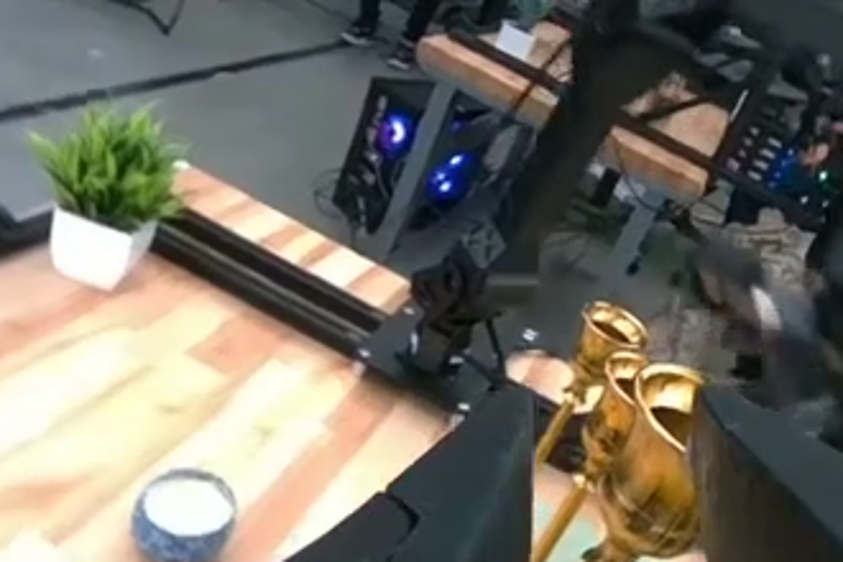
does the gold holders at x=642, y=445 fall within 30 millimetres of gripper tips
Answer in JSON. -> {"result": false}
